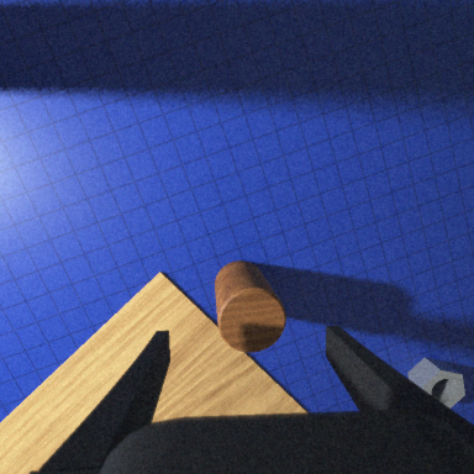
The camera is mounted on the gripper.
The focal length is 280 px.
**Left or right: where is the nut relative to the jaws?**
right

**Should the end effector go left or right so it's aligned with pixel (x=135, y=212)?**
left

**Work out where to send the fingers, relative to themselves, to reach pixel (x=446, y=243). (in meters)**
0.158 metres to the right / 0.033 metres up / 0.089 metres forward

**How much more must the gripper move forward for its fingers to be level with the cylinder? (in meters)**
0.022 metres

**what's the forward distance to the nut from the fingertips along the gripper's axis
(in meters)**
0.080 metres

